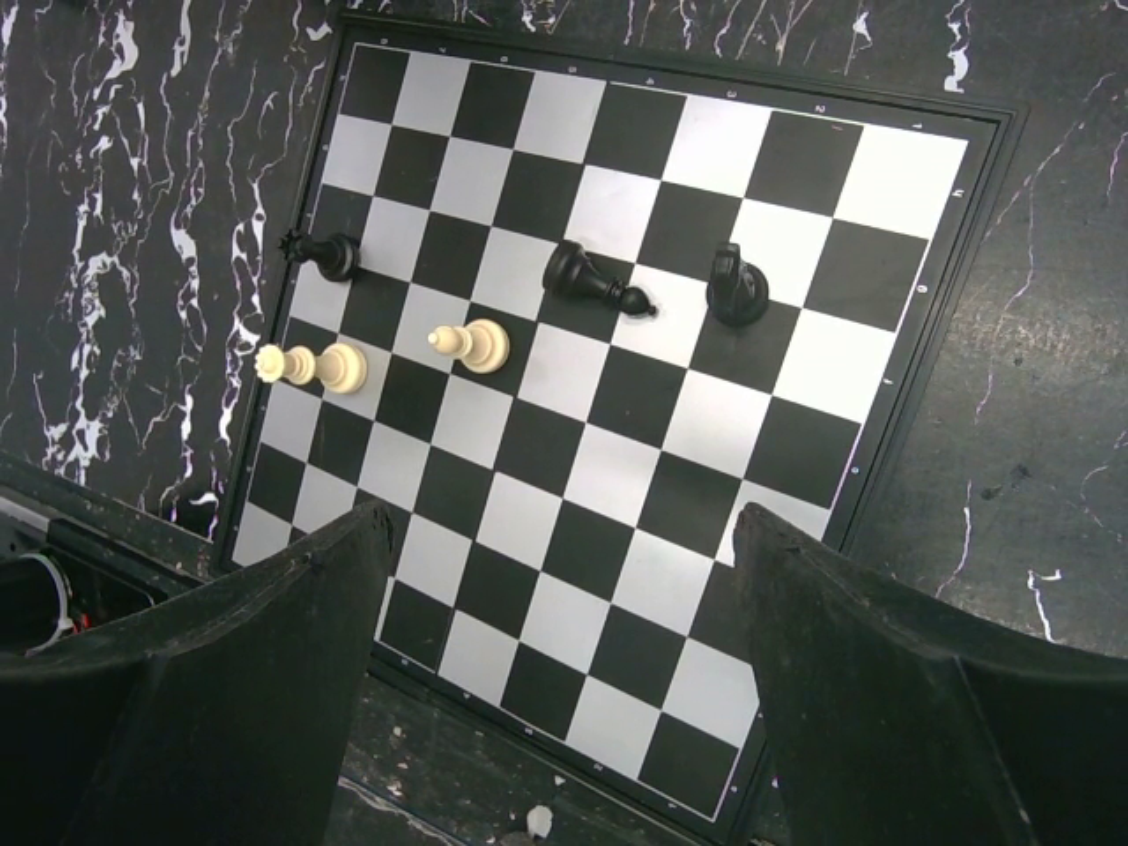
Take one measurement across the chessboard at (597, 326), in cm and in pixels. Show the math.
Physical size ≈ 30.3 cm
Endpoints: (476, 709), (680, 66)
Apparent size = √((680 − 476)² + (709 − 66)²) = 675 px
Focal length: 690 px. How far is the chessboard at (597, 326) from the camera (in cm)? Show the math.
Depth = focal length × physical size ÷ apparent size = 690 × 30.3 ÷ 675 = 31.0 cm
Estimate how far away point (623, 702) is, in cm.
30.4
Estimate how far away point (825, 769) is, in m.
0.096
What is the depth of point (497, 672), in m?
0.327
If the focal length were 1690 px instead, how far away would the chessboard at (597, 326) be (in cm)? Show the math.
Depth = focal length × physical size ÷ apparent size = 1690 × 30.3 ÷ 675 = 75.9 cm
